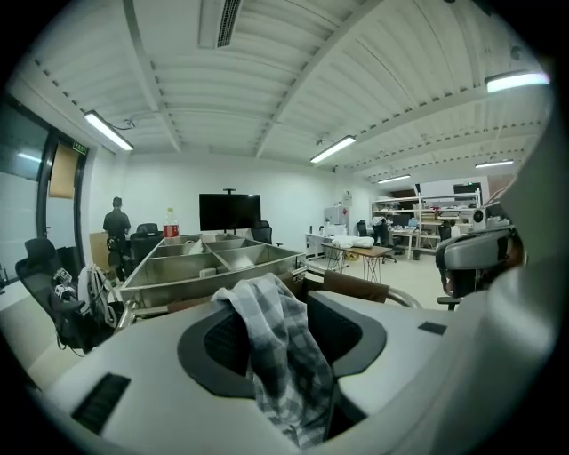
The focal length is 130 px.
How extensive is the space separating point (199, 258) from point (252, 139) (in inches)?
119.15

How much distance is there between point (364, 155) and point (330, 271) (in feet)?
14.125

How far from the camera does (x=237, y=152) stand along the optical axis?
2962 mm

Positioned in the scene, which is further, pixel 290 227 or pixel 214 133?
pixel 290 227

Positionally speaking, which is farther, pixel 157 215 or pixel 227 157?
pixel 227 157

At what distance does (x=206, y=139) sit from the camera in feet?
7.920

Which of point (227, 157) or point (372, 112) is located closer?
point (372, 112)

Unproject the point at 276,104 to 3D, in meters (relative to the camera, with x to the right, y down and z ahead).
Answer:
(-0.099, -1.849, 1.647)

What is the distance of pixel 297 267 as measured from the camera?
381 millimetres

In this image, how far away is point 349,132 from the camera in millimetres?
2320

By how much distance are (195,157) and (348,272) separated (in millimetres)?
4364

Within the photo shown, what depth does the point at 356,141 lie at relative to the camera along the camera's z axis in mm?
2453

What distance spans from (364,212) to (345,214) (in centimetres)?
194.6

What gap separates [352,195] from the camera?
462.1 centimetres

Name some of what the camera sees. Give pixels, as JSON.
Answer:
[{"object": "cloth", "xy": [285, 355]}]

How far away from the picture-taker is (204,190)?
2.700m

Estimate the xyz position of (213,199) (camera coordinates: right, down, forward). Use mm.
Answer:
(-1332, -490, 2415)

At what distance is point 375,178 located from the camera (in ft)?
16.430
